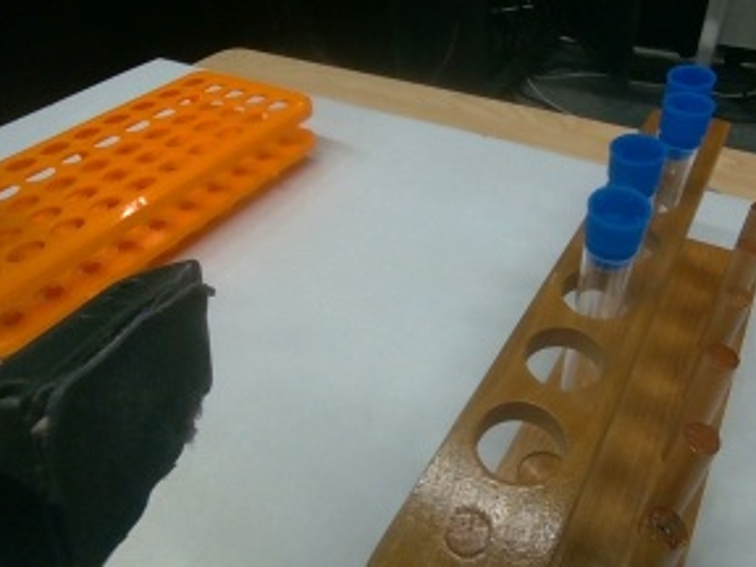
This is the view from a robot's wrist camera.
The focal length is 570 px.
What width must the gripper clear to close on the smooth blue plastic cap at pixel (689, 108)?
1.5 centimeters.
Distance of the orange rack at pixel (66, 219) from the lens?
30.2 centimeters.
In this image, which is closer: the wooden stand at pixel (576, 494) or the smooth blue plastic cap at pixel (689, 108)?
The wooden stand.
